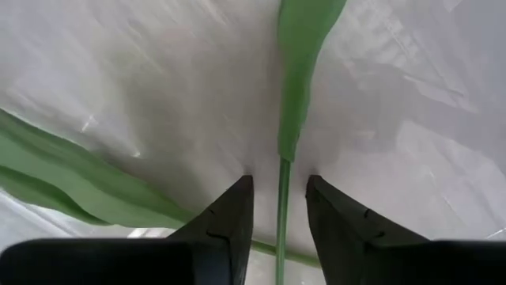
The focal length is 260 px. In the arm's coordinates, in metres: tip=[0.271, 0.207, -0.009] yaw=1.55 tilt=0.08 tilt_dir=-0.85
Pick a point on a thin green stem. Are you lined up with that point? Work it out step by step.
Thin green stem: at (282, 207)
Spot straight below the gripper: (280, 187)
Error right in the image: about 0.001 m
Error up in the image: about -0.006 m
Image right, in the arm's axes = (cos(yaw), sin(yaw)) = (cos(1.55), sin(1.55)) = (0.021, 1.000)
Image up, in the arm's axes = (-sin(yaw), cos(yaw)) = (-1.000, 0.021)
Move = error right * image right + error up * image up = 0.001 * (0.021, 1.000) + (-0.006) * (-1.000, 0.021) = (0.006, 0.001) m
Goal = tip + move = (0.271, 0.207) + (0.006, 0.001) = (0.277, 0.208) m
Length of the move = sqrt(0.006^2 + 0.001^2) = 0.006 m
Lined up (within 0.02 m)? 0.006 < 0.02, so yes
